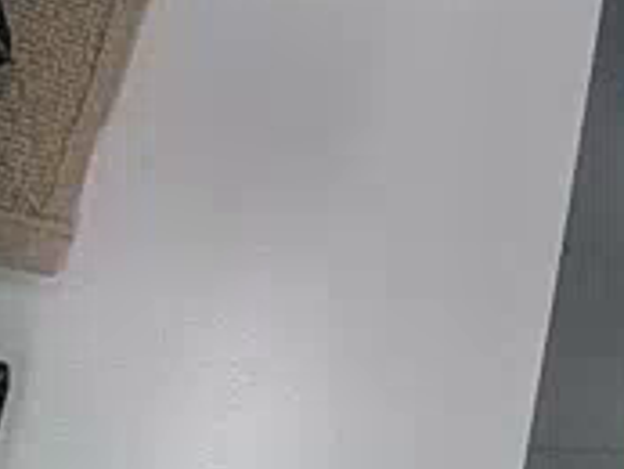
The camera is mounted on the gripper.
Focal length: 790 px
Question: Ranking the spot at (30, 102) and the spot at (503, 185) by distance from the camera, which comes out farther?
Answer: the spot at (503, 185)

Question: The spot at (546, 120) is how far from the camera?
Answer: about 31.7 cm

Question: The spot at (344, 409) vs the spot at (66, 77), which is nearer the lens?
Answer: the spot at (66, 77)

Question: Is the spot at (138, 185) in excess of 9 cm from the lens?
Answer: yes

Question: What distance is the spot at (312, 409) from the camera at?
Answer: about 25.6 cm

